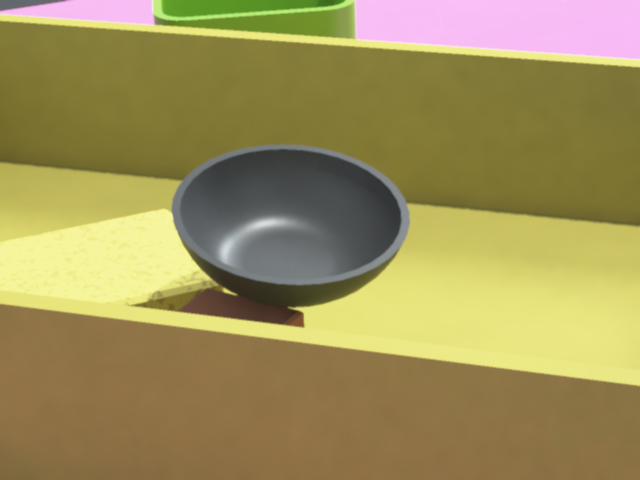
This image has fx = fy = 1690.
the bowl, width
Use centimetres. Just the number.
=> 8.2
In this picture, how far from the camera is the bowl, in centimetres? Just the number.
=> 63.3
